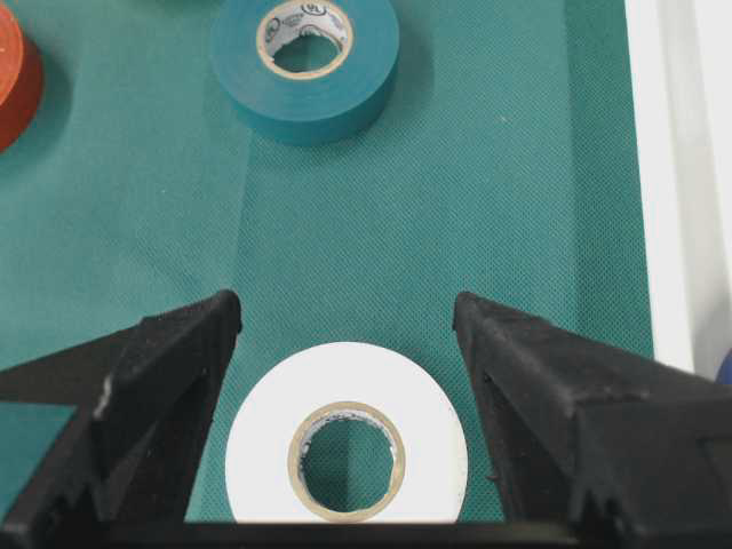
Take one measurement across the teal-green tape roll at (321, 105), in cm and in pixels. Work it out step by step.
True span ≈ 6.7 cm
Opposite edges: (215, 72), (394, 72)
Span in the image = 394 - 215 = 179 px
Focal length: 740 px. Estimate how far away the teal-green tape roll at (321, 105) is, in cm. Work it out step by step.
Depth = focal length × true span / span in the image = 740 × 6.7 / 179 = 27.7 cm
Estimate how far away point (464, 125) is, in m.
0.29
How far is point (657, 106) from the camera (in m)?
0.23
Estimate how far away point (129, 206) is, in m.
0.28
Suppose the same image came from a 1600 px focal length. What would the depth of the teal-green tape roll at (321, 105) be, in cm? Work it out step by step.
Depth = focal length × true span / span in the image = 1600 × 6.7 / 179 = 59.9 cm
